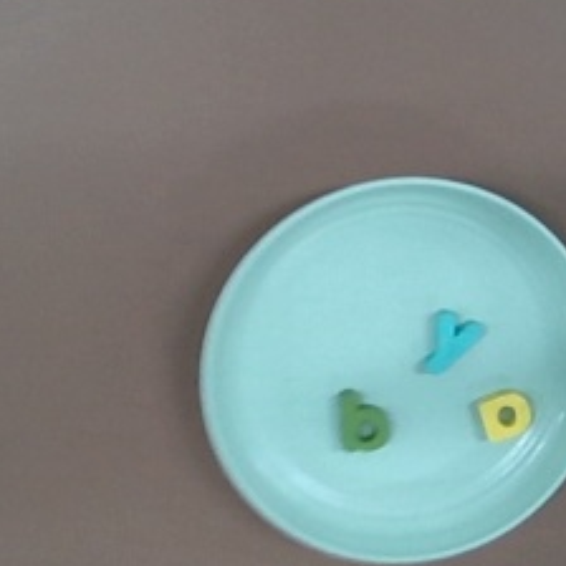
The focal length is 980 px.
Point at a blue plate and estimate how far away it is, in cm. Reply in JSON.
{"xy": [400, 301], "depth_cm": 49.0}
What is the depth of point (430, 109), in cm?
47.1
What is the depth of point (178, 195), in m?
0.478
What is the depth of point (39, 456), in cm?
51.2
